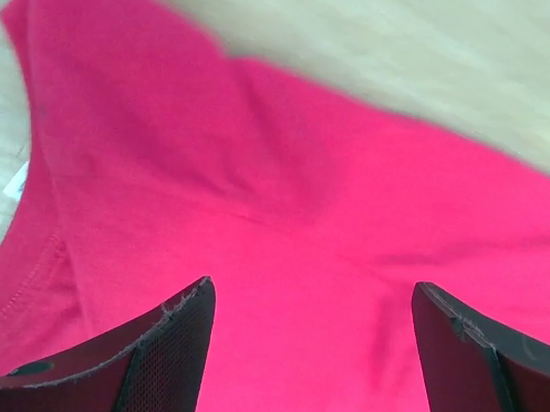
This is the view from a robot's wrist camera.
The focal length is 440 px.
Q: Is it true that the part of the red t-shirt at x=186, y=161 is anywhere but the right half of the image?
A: yes
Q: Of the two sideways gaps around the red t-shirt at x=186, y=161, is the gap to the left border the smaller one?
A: yes
